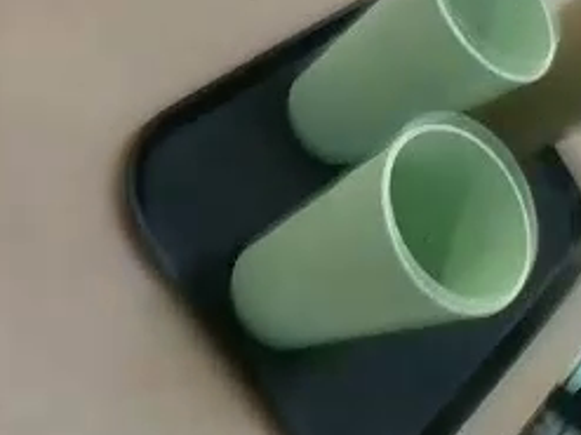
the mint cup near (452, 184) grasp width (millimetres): 78
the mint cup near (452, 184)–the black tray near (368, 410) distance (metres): 0.158
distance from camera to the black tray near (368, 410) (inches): 19.6
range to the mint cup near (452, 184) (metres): 0.402
